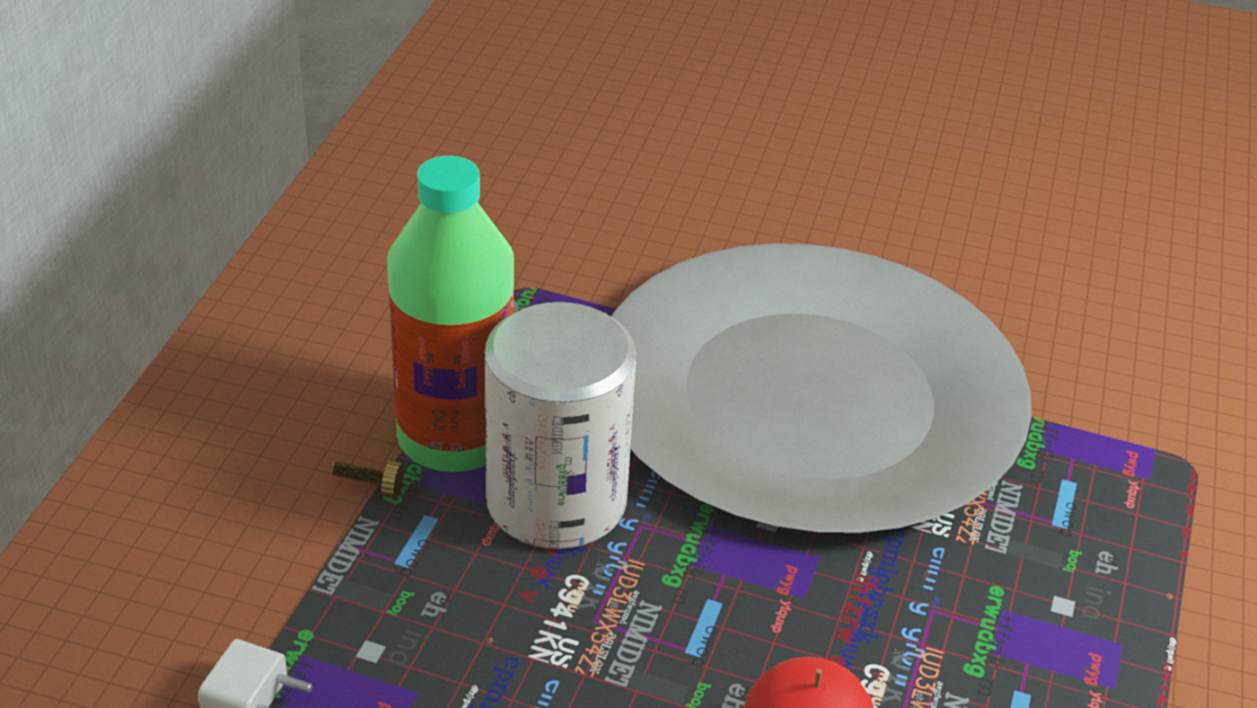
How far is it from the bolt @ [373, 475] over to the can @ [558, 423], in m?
0.132 meters
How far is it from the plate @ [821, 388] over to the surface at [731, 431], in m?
0.066 meters
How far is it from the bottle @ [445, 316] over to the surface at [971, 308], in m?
0.342 meters
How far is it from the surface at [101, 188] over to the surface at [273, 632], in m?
0.631 meters
